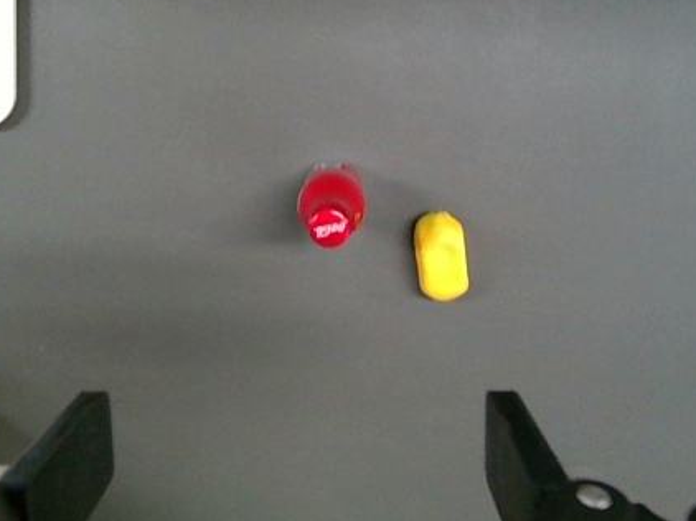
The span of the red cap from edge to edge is 1 inch.
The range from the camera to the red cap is 16 inches.
